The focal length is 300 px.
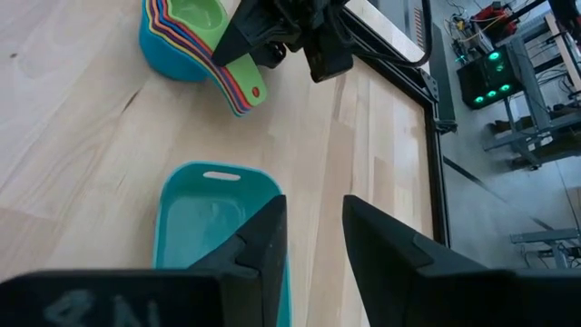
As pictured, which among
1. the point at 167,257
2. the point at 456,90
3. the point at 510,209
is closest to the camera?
the point at 167,257

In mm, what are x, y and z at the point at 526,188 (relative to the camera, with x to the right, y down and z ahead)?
(2647, 292, 3249)

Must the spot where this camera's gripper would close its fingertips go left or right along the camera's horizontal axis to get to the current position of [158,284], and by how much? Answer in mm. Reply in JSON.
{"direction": "left", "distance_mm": 25}

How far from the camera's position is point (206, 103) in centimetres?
32.5

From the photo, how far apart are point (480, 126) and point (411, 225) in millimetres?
3311

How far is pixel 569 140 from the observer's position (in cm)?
272.5

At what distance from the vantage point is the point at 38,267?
0.665 ft

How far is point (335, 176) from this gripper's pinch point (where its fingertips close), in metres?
0.30

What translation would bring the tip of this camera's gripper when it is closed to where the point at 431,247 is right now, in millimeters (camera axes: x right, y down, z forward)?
(23, 2, -41)

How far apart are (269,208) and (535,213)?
13.477 ft

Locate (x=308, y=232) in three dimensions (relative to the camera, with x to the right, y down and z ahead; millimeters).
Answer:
(21, 83, 344)

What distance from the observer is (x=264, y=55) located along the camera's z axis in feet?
1.10

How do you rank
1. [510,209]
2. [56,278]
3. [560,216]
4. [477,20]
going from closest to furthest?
1. [56,278]
2. [510,209]
3. [560,216]
4. [477,20]

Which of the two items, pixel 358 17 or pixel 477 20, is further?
pixel 477 20

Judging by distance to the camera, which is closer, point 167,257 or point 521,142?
point 167,257

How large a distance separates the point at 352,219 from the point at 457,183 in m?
2.73

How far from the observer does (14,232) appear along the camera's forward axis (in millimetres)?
202

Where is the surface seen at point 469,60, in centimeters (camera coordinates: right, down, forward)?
(218.0, -124.2, 352.3)

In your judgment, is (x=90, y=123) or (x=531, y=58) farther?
(x=531, y=58)

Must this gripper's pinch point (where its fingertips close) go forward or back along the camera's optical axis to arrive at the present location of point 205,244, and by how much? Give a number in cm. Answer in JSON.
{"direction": "forward", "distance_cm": 16.3}

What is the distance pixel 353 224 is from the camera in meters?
0.10

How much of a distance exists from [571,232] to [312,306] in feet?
10.38

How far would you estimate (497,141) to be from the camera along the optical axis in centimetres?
307.4

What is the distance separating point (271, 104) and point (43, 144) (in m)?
0.24

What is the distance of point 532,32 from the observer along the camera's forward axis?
3.17 metres

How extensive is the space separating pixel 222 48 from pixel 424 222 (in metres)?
0.41

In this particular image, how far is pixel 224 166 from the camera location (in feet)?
0.81
